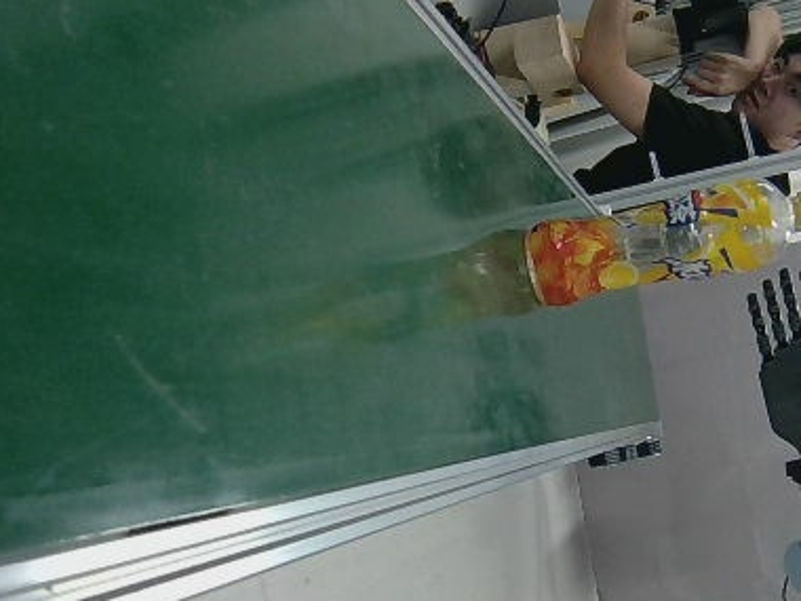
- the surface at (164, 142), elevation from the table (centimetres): 0.0
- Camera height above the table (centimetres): 13.8
